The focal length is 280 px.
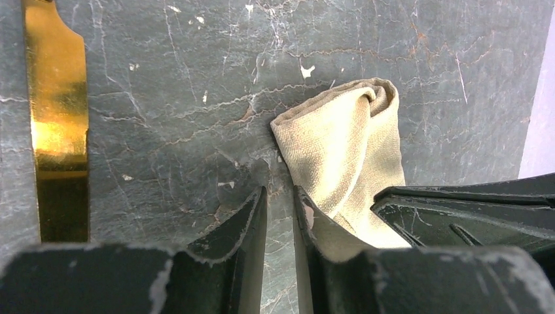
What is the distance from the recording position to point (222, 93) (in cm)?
13.0

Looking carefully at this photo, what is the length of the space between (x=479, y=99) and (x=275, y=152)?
0.321 metres

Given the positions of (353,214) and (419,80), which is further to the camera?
(419,80)

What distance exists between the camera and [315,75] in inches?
6.51

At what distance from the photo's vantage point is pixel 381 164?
200 millimetres

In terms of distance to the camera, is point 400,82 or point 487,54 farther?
point 487,54

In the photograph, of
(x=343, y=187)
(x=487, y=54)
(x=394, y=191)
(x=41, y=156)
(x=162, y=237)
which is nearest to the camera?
(x=41, y=156)

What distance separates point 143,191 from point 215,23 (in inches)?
3.07

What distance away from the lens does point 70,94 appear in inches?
3.66

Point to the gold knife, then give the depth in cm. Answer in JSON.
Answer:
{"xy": [59, 118], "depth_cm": 9.2}

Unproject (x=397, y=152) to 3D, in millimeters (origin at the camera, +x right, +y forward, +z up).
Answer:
(85, 209, 4)

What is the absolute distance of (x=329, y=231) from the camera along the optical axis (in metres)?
0.087

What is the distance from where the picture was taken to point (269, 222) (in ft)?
0.526

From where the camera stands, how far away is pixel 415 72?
9.31 inches

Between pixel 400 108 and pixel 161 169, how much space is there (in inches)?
7.54

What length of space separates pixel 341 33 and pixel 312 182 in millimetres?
93

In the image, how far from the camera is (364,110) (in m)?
0.173

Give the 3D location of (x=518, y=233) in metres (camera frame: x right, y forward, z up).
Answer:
(0.103, 0.123, -0.033)
